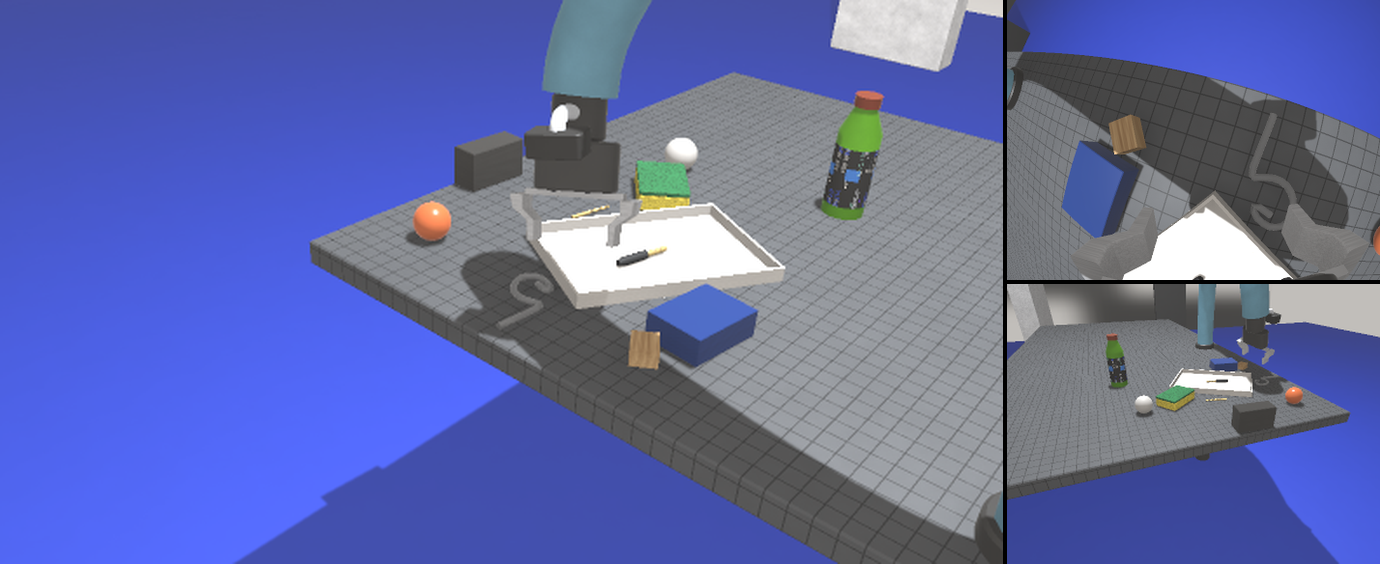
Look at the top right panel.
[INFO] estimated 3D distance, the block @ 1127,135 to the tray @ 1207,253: 13.7cm.
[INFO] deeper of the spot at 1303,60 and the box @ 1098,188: The spot at 1303,60.
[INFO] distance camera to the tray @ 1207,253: 16.2cm.
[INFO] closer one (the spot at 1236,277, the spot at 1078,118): The spot at 1236,277.
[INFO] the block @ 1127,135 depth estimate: 16.8cm.
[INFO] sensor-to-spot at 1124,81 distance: 19.5cm.
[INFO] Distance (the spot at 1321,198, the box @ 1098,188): 21.2cm.
